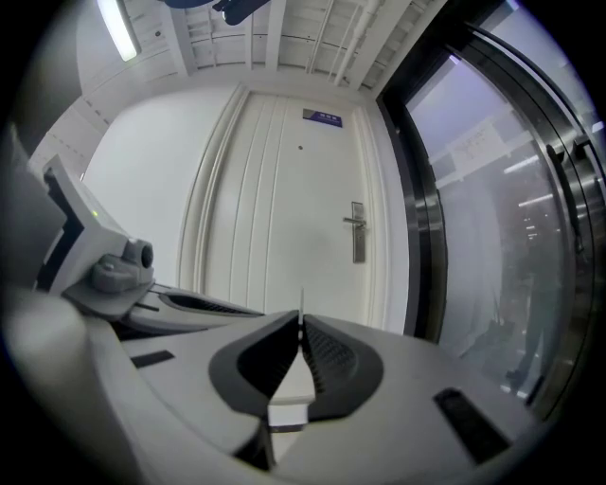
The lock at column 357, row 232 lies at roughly 0.712 m from the camera.
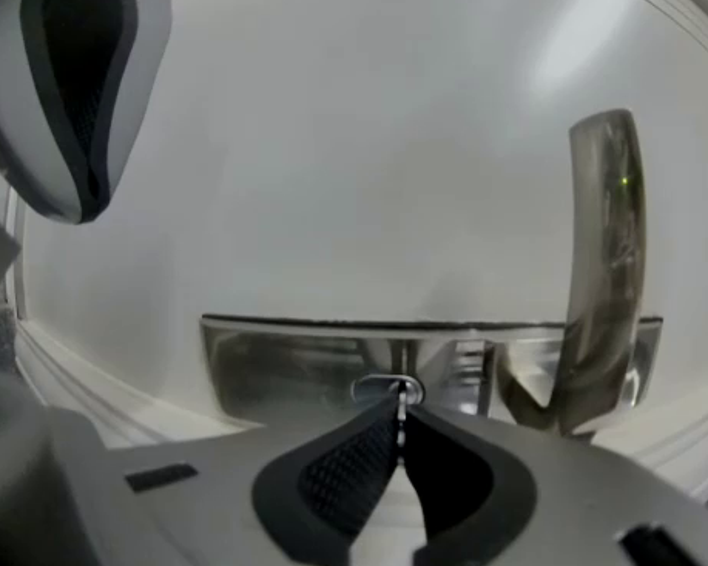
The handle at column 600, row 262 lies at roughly 0.043 m from the camera.
